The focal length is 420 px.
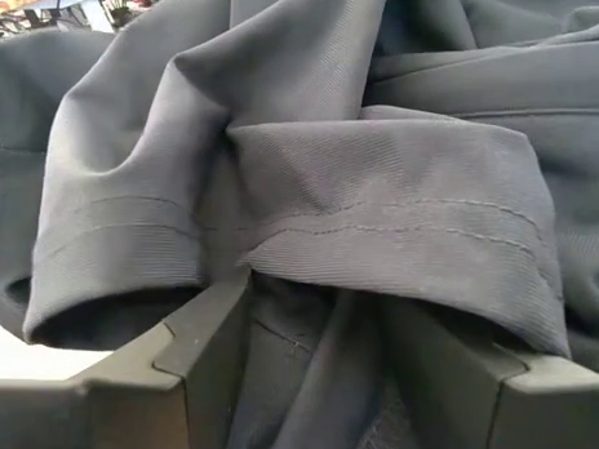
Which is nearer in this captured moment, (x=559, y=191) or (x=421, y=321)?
(x=421, y=321)

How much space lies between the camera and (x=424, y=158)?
0.298 ft

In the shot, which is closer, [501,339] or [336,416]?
[501,339]

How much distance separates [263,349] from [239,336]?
18mm

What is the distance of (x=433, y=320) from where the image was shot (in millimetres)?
79

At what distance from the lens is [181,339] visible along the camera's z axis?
0.067 m

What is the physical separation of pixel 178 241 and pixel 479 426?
0.075m

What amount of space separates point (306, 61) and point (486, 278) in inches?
2.97

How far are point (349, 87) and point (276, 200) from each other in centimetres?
3.5

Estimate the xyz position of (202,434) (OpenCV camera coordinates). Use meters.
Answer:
(-0.016, 0.033, 0.065)

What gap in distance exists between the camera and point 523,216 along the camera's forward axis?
8.2 centimetres

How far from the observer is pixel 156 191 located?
105 millimetres

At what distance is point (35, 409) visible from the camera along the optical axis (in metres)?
0.034

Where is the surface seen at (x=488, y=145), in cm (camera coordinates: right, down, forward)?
(3.8, -1.6, 8.6)

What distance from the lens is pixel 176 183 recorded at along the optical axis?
0.108m

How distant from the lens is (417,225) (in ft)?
0.280

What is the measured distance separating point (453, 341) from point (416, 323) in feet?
0.049

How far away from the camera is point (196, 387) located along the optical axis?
62 millimetres

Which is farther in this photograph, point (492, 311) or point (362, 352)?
point (362, 352)

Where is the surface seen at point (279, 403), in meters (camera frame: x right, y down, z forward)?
(-0.005, 0.044, 0.104)
